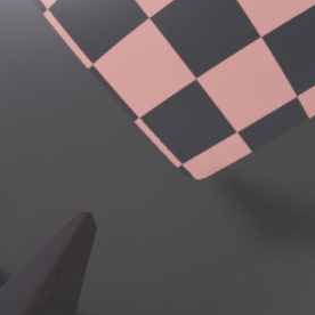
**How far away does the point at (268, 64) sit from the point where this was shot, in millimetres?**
137 millimetres

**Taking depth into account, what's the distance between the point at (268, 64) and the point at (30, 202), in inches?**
8.0 inches

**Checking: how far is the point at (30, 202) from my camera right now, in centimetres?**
22.7 centimetres

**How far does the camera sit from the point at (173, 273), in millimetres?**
258 millimetres

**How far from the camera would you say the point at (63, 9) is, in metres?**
0.136 metres

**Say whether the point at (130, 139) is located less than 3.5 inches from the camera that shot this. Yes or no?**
No

